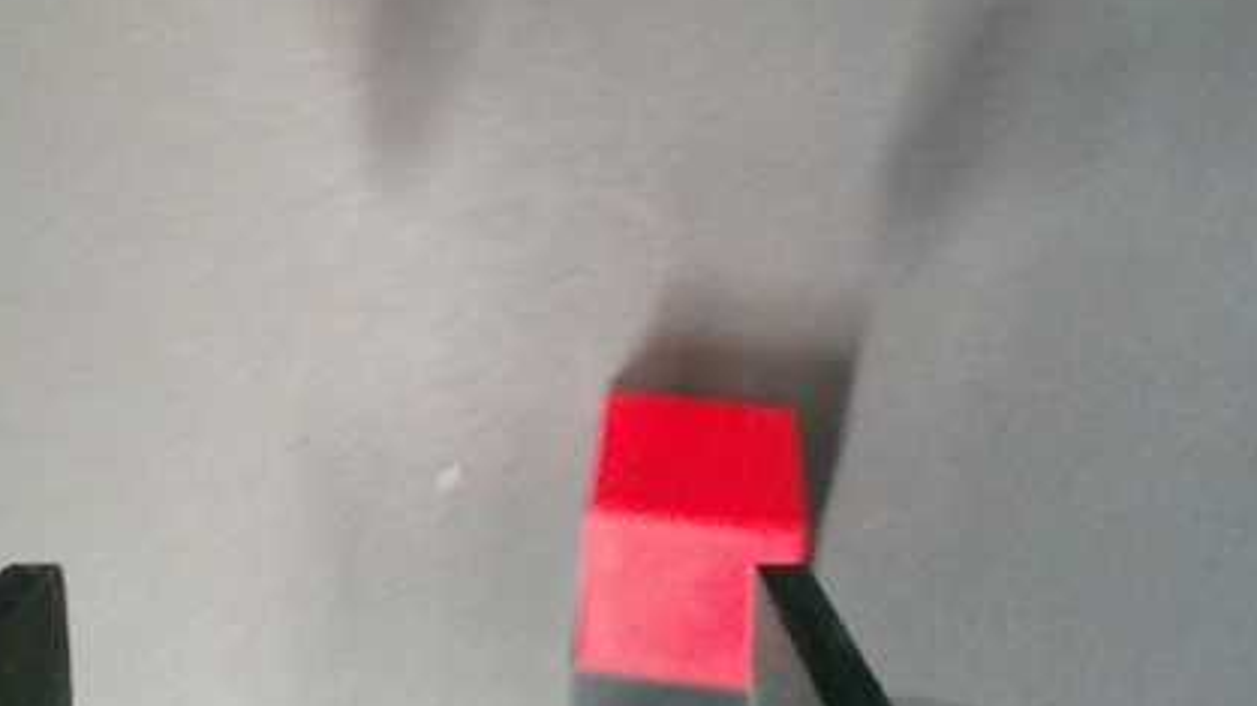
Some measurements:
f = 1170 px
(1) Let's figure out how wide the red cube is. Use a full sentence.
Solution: To fit around the red cube, the fingers should spread 3.3 centimetres.
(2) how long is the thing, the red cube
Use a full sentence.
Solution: The span of the red cube along its longest direction is 4.8 centimetres.
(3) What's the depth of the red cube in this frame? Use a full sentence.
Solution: Relative to the camera, the red cube sits at a depth of 18.3 centimetres.
